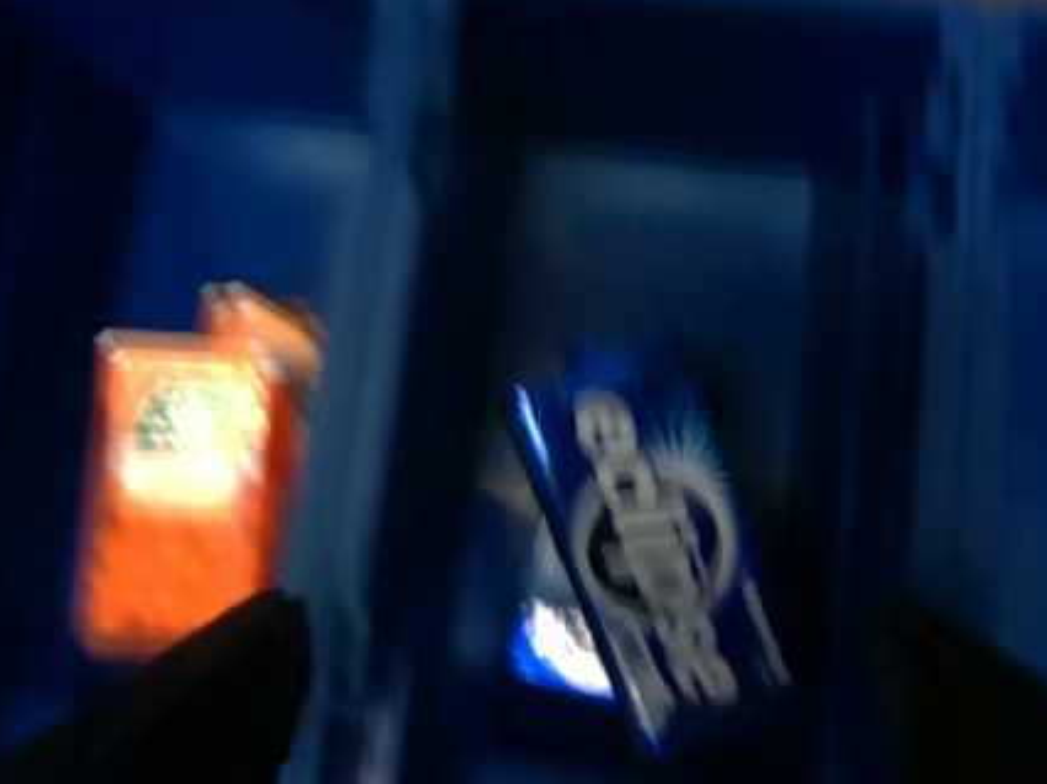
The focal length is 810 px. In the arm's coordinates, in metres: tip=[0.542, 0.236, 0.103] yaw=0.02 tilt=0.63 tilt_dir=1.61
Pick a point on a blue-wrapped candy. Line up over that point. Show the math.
Blue-wrapped candy: pixel (642, 549)
Going straight down, the gripper lands at: (609, 547)
Error right in the image ≈ 0.007 m
Error up in the image ≈ 0.000 m
Image right, in the arm's axes = (cos(yaw), sin(yaw)) = (cos(0.02), sin(0.02)) = (1.000, 0.020)
Image up, in the arm's axes = (-sin(yaw), cos(yaw)) = (-0.020, 1.000)
Move = error right × image right + error up × image up = 0.007 × (1.000, 0.020) + 0.000 × (-0.020, 1.000) = (0.007, 0.000) m
Target = tip + move = (0.542, 0.236) + (0.007, 0.000) = (0.549, 0.236) m
Length of the move = √(0.007² + 0.000²) = 0.007 m
Lined up to begin with (within 0.02 m)? 0.007 < 0.02, so yes
